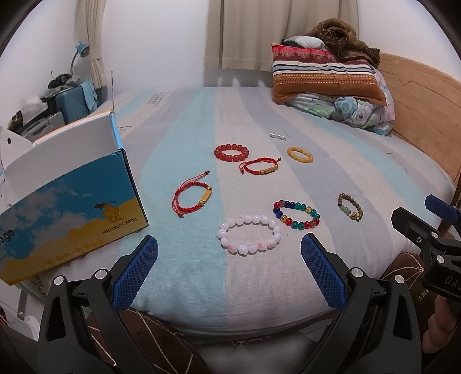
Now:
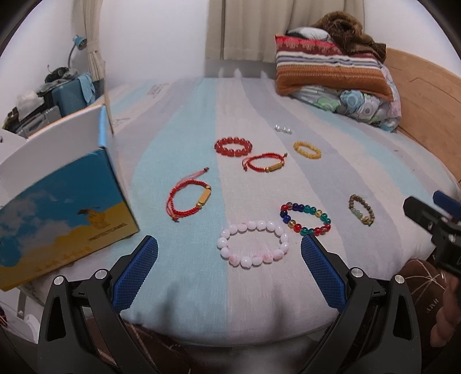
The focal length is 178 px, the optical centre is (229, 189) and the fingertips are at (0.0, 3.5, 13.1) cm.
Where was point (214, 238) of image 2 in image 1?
[215, 230]
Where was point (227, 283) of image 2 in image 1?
[226, 268]
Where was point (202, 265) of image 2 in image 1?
[204, 253]
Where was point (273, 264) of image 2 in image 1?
[267, 252]
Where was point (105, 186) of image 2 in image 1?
[122, 184]
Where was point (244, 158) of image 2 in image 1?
[241, 162]
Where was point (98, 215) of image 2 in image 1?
[112, 209]
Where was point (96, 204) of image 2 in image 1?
[113, 199]
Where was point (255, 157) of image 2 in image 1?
[251, 161]
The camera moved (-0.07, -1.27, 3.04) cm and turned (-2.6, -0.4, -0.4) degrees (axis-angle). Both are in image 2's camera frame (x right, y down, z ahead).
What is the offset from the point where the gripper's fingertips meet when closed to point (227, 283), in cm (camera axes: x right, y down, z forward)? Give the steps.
Same point in image 1: (226, 268)
Lens distortion: too large to triangulate
Depth ≈ 16.2 cm
Right of the camera ≈ -0.2 cm
Down from the camera ≈ 9.5 cm
From the fingertips = (right, down, depth) - fingertips = (-0.2, 9.5, 16.2) - (0.0, 3.5, 13.1) = (-0.2, 6.0, 3.1) cm
Between the fingers? no
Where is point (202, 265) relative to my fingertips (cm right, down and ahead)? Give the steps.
Same point in image 1: (204, 253)
Lens distortion: too large to triangulate
Depth ≈ 17.5 cm
Right of the camera ≈ -2.8 cm
Down from the camera ≈ 8.1 cm
From the fingertips = (right, down, depth) - fingertips = (-2.8, 8.1, 17.5) - (0.0, 3.5, 13.1) = (-2.8, 4.6, 4.4) cm
Between the fingers? no
